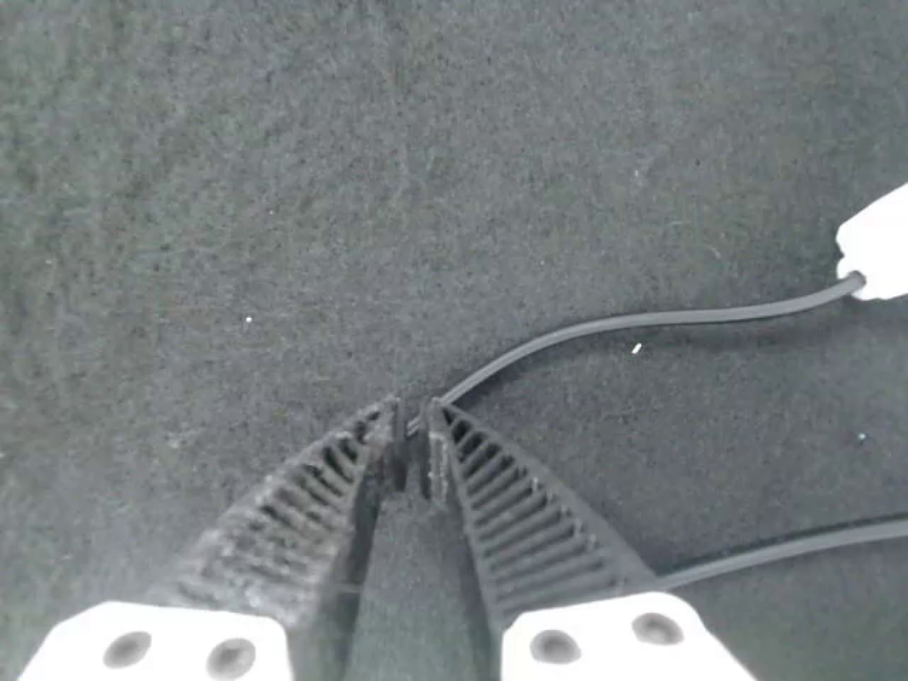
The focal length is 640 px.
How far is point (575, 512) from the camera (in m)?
0.098
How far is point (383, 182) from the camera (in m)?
0.161
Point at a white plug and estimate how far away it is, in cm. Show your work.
Position in the image: (871, 240)
Opposite edges: (872, 203), (872, 298)
Size in pixels = 298 - 203 = 95 px
Actual size ≈ 2.3 cm
Distance = focal length · actual size / size in pixels = 640 · 2.3 / 95 = 15.5 cm
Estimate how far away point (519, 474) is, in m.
0.109
